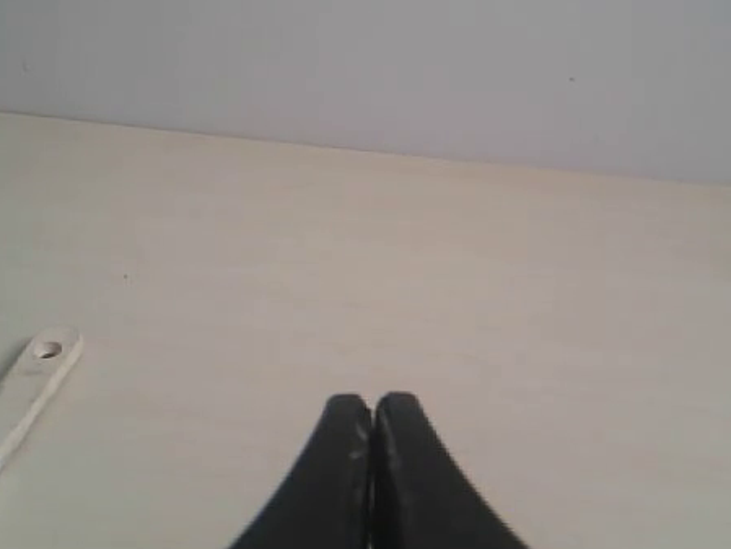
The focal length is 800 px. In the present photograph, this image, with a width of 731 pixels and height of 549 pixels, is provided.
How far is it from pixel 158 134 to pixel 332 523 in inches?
25.85

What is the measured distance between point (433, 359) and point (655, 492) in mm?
134

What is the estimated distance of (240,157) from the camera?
0.672 m

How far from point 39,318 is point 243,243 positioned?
14.2 cm

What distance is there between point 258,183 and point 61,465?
1.006 feet

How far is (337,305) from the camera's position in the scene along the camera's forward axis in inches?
19.74

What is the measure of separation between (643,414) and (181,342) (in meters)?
0.258

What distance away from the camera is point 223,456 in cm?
39.0

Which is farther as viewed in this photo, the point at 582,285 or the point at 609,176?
the point at 609,176

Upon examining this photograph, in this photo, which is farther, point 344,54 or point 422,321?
point 344,54

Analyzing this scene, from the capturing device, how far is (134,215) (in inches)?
22.62

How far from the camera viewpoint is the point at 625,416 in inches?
17.18

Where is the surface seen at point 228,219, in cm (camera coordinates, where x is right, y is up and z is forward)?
(-9.9, 4.0, 58.1)

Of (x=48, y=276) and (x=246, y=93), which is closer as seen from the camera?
(x=48, y=276)

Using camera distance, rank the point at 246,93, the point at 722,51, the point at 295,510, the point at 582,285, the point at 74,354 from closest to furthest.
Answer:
the point at 295,510
the point at 74,354
the point at 582,285
the point at 722,51
the point at 246,93

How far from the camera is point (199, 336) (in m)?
0.465

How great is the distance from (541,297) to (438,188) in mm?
160

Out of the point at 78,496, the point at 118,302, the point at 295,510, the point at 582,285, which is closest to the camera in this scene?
the point at 295,510

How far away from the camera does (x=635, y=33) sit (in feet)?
2.026

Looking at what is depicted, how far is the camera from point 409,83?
66.2 cm

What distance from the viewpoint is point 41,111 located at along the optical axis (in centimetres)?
71.8

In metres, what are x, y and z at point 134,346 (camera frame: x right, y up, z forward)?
(-0.129, -0.040, 0.453)

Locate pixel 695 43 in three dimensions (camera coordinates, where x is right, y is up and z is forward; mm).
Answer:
(256, 179, 617)
